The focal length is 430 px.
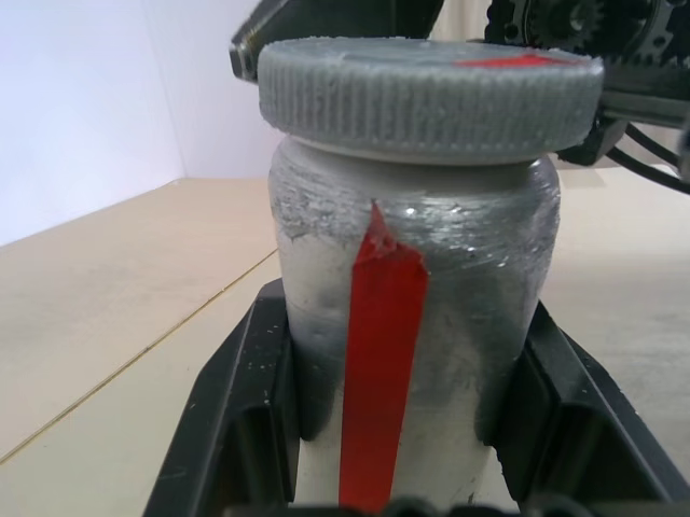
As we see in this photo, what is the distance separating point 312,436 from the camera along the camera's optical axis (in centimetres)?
7.5

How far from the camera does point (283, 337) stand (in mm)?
68

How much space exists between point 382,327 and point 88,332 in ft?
0.97

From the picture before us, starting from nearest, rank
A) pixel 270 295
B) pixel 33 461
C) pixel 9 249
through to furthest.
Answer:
pixel 270 295 → pixel 33 461 → pixel 9 249

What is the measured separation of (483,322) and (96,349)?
279 mm

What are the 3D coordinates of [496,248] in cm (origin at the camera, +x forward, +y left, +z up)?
(5.5, -2.0, 0.2)

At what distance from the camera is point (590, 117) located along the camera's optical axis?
0.05 metres

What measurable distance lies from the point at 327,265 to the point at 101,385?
235 mm

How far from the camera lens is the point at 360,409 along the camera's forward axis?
61 mm

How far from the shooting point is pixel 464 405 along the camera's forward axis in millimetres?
65

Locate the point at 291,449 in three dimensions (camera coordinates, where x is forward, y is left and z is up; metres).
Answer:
(0.066, 0.008, -0.030)

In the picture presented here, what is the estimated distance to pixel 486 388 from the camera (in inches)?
2.55

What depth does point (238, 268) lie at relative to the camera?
364mm

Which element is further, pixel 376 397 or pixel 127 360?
pixel 127 360

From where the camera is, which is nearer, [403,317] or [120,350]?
[403,317]

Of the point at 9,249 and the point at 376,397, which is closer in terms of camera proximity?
the point at 376,397

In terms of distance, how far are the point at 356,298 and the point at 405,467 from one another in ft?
0.11

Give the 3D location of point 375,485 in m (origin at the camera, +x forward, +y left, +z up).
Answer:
(0.069, -0.005, -0.037)

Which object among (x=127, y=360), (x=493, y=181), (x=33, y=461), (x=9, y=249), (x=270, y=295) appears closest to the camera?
(x=493, y=181)

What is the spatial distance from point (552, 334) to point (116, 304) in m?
0.33

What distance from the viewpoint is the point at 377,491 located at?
7.0cm

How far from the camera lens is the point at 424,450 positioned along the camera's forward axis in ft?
0.22
